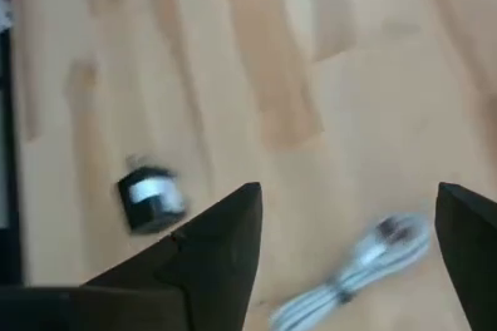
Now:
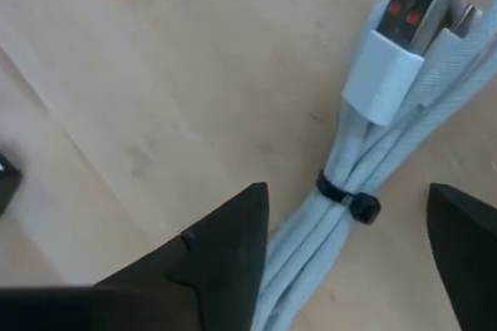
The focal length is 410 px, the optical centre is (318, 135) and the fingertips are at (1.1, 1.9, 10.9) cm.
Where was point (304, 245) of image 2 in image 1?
[309, 305]
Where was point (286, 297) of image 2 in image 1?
[293, 328]
